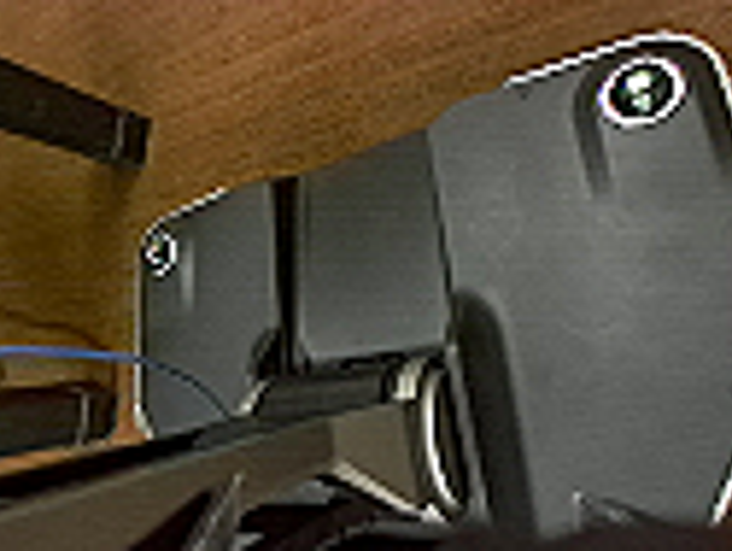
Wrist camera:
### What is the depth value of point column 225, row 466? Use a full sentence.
From the viewpoint of this photo, point column 225, row 466 is 23.6 cm away.

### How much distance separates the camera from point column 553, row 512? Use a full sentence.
Point column 553, row 512 has a depth from the camera of 40.8 cm.

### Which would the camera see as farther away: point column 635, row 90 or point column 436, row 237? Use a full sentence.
Of point column 635, row 90 and point column 436, row 237, the one with the larger depth is point column 436, row 237.

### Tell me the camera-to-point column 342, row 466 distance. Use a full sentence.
The camera is separated from point column 342, row 466 by 32.3 cm.

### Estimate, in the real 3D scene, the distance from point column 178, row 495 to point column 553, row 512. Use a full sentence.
Going straight from point column 178, row 495 to point column 553, row 512 covers 30.8 cm.

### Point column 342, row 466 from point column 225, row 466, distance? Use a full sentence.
The actual distance between point column 342, row 466 and point column 225, row 466 is close to 10.4 cm.

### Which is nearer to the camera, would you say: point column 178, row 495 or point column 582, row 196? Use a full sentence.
Of point column 178, row 495 and point column 582, row 196, the camera is closer to point column 178, row 495.

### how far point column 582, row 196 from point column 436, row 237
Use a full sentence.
Point column 582, row 196 and point column 436, row 237 are 13.9 cm apart.

